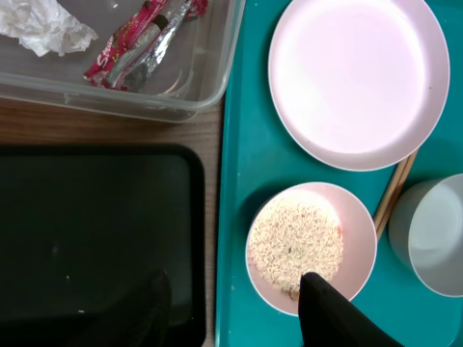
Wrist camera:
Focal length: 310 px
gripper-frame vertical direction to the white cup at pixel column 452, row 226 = down
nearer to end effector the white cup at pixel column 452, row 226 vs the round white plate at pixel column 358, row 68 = round white plate
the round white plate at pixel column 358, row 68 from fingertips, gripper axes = right 4.8 inches, then up 1.2 inches, then forward 10.2 inches
